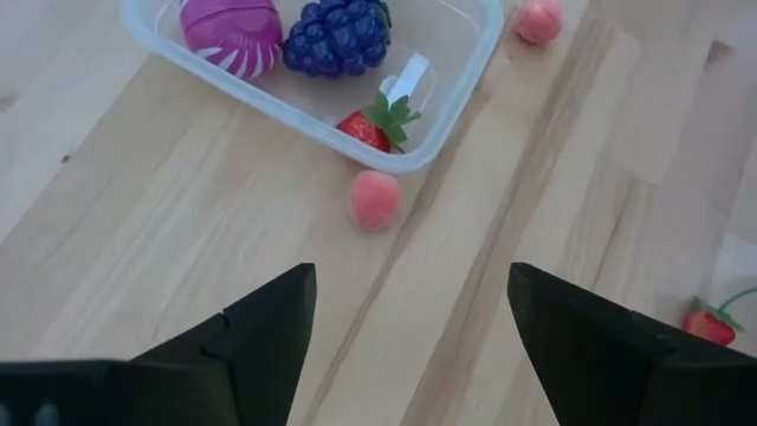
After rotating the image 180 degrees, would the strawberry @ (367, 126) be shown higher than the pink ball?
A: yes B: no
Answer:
B
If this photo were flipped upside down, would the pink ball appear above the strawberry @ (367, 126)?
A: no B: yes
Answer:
B
